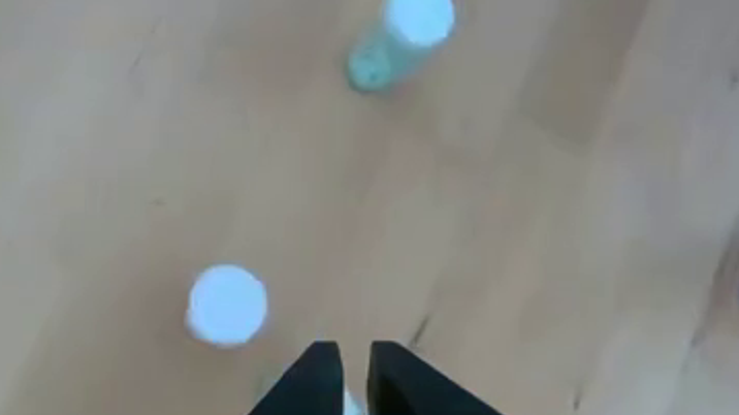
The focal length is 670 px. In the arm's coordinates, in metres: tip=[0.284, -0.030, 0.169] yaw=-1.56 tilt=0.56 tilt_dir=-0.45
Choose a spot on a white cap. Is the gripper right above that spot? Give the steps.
White cap: at (230, 300)
Spot straight below the gripper: (201, 367)
Error right in the picture ≈ 0.000 m
Error up in the picture ≈ 0.023 m
Picture right, in the arm's axes = (cos(yaw), sin(yaw)) = (cos(-1.56), sin(-1.56)) = (0.011, -1.000)
Picture up, in the arm's axes = (-sin(yaw), cos(yaw)) = (1.000, 0.011)
Move = error right × picture right + error up × picture up = 0.000 × (0.011, -1.000) + 0.023 × (1.000, 0.011) = (0.023, 0.000) m
Goal = tip + move = (0.284, -0.030) + (0.023, 0.000) = (0.307, -0.030) m
Length of the move = √(0.023² + 0.000²) = 0.023 m
Lined up (within 0.02 m)? 0.023 ≥ 0.02, so no
